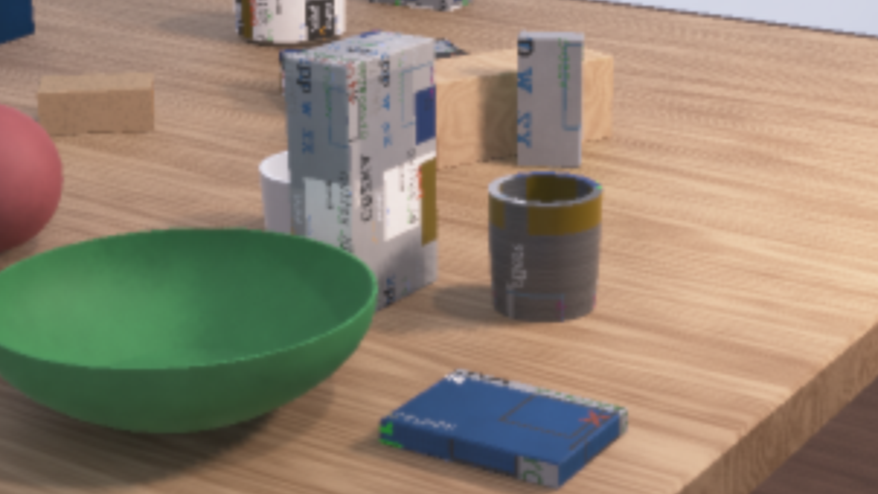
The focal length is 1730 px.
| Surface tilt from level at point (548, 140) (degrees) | 90 |
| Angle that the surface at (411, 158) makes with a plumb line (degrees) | 0 |
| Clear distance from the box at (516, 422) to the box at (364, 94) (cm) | 8 |
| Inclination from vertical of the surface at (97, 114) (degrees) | 0 |
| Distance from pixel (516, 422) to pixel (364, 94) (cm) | 16 |
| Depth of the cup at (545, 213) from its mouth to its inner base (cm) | 5 |
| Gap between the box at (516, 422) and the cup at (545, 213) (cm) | 7 |
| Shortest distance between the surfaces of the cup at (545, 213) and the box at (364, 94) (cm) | 3 |
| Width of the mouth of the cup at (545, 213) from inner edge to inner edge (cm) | 4 |
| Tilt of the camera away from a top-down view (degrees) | 71 |
